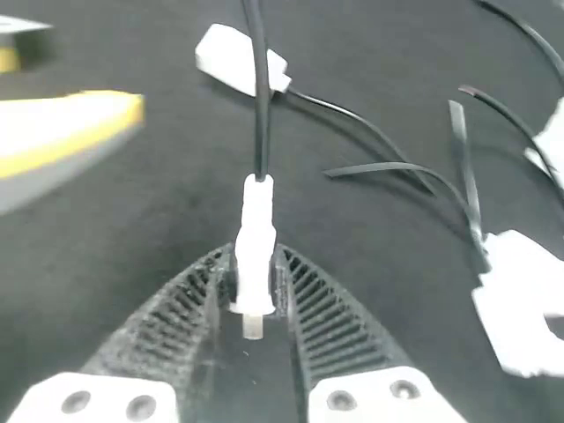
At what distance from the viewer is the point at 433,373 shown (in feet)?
0.80

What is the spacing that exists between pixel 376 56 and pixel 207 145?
151 millimetres

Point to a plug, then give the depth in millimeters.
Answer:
(257, 221), 129 millimeters

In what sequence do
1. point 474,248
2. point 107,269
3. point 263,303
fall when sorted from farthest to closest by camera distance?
point 474,248 → point 107,269 → point 263,303

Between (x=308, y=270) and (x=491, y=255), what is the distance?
7.84 inches

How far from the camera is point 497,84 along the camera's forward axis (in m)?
0.32

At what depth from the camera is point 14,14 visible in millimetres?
296

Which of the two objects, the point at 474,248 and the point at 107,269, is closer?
the point at 107,269

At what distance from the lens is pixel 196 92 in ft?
0.95

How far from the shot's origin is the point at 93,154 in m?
0.11

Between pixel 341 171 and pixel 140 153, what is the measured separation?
138 mm

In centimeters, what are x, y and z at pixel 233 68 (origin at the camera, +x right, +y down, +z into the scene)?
(-2.9, -9.4, 27.5)

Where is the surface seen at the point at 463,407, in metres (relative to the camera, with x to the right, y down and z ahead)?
(0.111, 0.120, 0.238)

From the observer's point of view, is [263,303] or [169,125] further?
[169,125]

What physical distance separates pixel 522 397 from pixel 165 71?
31.9 cm

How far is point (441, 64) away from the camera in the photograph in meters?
0.32

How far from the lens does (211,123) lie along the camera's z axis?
282 millimetres

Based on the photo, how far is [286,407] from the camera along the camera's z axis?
230 mm
